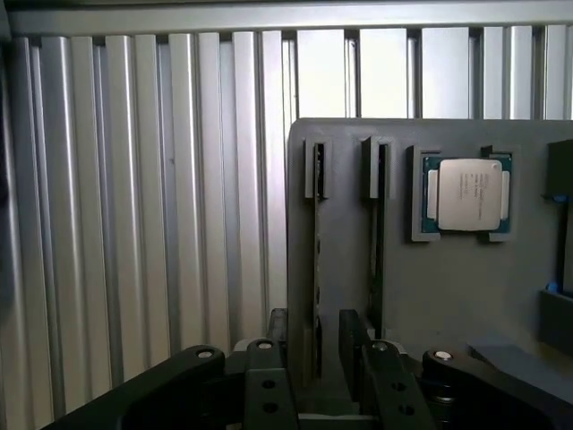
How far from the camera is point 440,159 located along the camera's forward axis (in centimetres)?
20.8

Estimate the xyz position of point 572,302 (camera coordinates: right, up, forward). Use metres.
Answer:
(0.164, -0.048, 0.200)

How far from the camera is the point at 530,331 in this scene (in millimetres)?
225

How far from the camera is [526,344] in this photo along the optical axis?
8.88 inches

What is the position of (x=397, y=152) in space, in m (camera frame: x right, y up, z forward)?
(0.070, 0.041, 0.218)

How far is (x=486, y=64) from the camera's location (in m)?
0.223

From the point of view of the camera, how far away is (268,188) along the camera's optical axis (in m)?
0.224

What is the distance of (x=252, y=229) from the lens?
8.88 inches

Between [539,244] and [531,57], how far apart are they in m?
0.119

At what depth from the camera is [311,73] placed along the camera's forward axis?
0.727 feet

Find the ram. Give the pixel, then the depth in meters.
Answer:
(318, 268), 0.218 meters

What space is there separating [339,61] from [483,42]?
0.093 meters

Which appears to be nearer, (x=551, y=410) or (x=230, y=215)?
(x=551, y=410)

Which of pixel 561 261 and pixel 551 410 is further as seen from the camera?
pixel 561 261

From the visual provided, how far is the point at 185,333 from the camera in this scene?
0.746ft

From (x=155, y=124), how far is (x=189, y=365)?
6.79 inches

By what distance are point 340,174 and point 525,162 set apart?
0.117m
